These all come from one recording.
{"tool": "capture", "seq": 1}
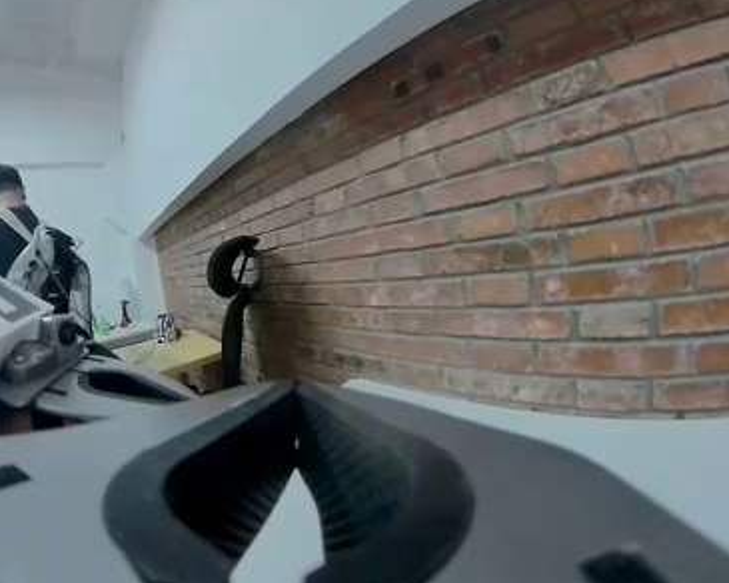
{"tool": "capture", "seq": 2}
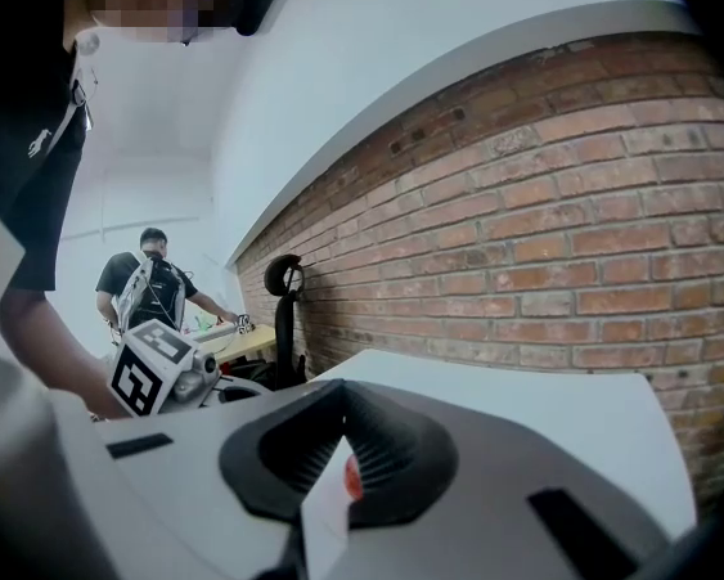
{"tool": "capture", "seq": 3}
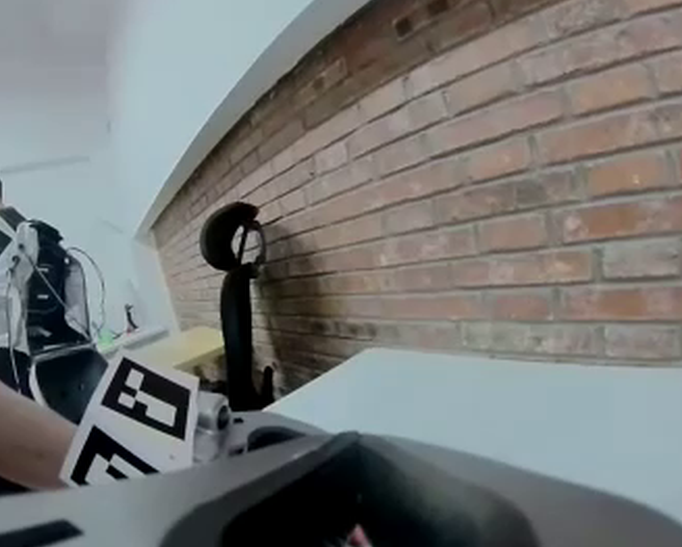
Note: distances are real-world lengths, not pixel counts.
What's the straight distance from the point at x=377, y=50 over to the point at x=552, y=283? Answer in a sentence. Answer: distance from the point at x=377, y=50 to the point at x=552, y=283 is roughly 20.3 inches
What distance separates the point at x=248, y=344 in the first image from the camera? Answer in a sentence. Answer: In camera coordinates, the point at x=248, y=344 in the first image has a depth of 43.4 inches.
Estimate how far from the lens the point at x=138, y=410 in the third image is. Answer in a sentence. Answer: The range from the camera to the point at x=138, y=410 in the third image is 6.0 inches.
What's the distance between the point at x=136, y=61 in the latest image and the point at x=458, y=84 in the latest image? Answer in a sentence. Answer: Measured point to point, the point at x=136, y=61 in the latest image and the point at x=458, y=84 in the latest image are 63.6 inches apart.
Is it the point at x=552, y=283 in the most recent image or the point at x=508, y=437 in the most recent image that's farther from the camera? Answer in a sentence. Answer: Of the point at x=552, y=283 in the most recent image and the point at x=508, y=437 in the most recent image, the one farther from the camera is the point at x=552, y=283 in the most recent image.
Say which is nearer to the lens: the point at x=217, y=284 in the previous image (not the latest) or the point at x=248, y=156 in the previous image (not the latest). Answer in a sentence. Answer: Weighing the point at x=217, y=284 in the previous image (not the latest) against the point at x=248, y=156 in the previous image (not the latest) for camera distance, the nearer is the point at x=248, y=156 in the previous image (not the latest).
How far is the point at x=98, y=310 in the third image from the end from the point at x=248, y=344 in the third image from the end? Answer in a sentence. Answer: A straight line from the point at x=98, y=310 in the third image from the end to the point at x=248, y=344 in the third image from the end would be 56.9 inches long.
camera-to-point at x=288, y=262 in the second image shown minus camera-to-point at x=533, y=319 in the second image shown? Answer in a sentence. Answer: The point at x=288, y=262 in the second image shown is more remote from the camera than the point at x=533, y=319 in the second image shown by 14.8 inches.
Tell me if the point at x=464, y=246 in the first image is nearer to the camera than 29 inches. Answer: Yes
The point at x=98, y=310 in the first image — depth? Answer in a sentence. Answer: From where the picture was taken, the point at x=98, y=310 in the first image is about 63.4 inches away.
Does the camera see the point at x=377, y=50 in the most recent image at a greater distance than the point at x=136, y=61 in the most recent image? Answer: No
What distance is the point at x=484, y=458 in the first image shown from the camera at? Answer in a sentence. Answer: The picture puts the point at x=484, y=458 in the first image shown at a depth of 2.8 inches.
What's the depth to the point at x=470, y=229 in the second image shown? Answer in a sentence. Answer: The point at x=470, y=229 in the second image shown appears at a camera distance of 15.6 inches.
